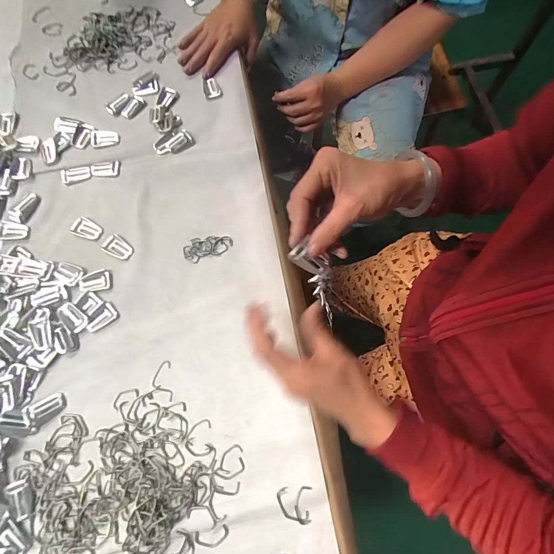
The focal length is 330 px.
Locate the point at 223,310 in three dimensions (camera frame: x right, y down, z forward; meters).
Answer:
(-0.070, 0.044, 0.454)

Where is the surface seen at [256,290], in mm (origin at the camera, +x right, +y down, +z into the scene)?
(-25, 18, 455)

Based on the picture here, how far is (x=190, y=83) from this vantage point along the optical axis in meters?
0.556

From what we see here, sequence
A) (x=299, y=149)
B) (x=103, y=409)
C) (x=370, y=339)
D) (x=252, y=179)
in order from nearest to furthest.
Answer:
1. (x=103, y=409)
2. (x=252, y=179)
3. (x=370, y=339)
4. (x=299, y=149)

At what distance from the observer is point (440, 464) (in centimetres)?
27.7

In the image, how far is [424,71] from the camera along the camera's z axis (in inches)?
24.14

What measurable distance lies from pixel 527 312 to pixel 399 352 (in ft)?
0.839

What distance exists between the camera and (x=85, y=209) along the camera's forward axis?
1.657 ft

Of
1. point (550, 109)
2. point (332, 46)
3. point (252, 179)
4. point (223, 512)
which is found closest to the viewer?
point (550, 109)

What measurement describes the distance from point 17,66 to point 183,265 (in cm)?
46.4

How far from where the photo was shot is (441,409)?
0.376m

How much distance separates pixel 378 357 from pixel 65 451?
0.451 meters

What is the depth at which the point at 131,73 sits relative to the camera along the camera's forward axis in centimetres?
56.6

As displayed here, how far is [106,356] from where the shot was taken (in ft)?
1.454

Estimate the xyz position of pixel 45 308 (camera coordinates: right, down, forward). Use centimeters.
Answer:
(-29.5, 4.0, 46.0)

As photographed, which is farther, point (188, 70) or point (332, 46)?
point (332, 46)

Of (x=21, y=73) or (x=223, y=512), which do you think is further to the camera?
(x=21, y=73)

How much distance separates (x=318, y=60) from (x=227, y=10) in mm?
199

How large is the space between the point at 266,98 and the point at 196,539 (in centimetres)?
73.3

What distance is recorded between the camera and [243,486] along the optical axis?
388 millimetres

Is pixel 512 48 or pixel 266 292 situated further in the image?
pixel 512 48

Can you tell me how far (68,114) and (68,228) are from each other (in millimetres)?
200

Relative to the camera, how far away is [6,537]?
395 millimetres
